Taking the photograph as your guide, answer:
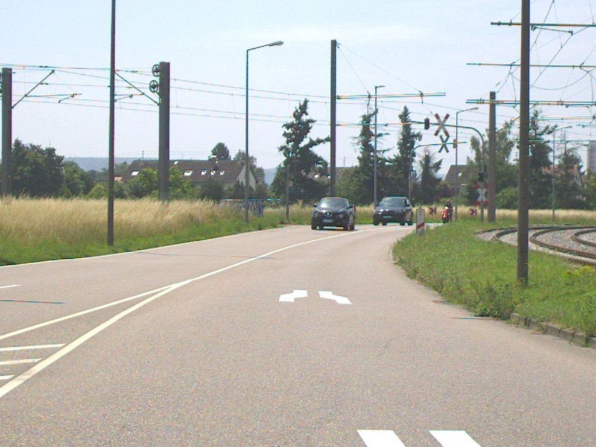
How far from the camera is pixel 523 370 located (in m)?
20.9

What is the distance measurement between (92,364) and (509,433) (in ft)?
22.7

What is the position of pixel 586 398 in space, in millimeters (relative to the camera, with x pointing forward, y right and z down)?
(17831, 2489, 1500)

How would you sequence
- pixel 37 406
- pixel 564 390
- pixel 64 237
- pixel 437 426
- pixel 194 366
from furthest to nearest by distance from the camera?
pixel 64 237 → pixel 194 366 → pixel 564 390 → pixel 37 406 → pixel 437 426

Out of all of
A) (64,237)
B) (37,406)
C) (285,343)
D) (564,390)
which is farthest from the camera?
(64,237)

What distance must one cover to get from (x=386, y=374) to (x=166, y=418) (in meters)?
4.98

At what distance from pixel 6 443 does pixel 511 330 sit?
51.3 feet

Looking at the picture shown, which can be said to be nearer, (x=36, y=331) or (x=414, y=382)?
(x=414, y=382)

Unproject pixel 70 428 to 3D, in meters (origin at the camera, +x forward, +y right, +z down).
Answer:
(14.93, -1.64, 1.47)

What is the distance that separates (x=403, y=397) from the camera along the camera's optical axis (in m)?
17.6

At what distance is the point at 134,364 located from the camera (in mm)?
20932

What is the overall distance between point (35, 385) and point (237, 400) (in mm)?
2106

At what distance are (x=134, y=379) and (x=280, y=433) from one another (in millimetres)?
4600

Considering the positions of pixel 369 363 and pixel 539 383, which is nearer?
pixel 539 383

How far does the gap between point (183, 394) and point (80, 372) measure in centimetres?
245

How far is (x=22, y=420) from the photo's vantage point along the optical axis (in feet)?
50.1

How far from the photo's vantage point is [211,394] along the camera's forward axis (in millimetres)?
17779

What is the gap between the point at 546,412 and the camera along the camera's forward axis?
16.6 meters

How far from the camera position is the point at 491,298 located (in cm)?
3718

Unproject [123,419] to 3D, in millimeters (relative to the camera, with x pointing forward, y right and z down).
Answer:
(15416, -1303, 1454)

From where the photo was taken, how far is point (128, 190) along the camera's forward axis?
223ft

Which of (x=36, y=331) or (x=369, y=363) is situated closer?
(x=369, y=363)

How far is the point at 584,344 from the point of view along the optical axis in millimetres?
25748
